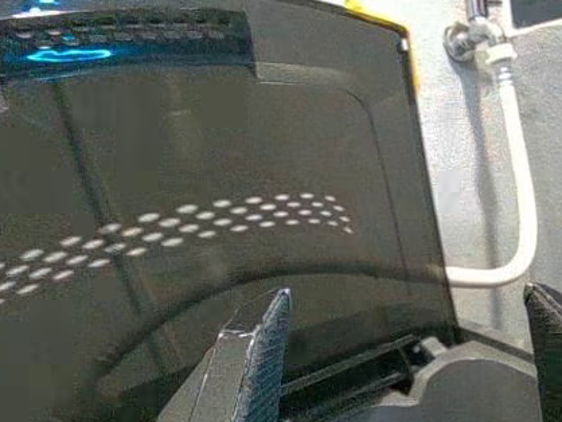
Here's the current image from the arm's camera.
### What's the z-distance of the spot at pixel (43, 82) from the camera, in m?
0.322 m

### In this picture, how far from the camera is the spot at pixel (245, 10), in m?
0.368 m

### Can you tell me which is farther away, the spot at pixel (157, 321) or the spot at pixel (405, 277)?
The spot at pixel (405, 277)

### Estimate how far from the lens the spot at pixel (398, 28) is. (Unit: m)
0.432 m

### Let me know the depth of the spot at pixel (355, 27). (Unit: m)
0.412 m

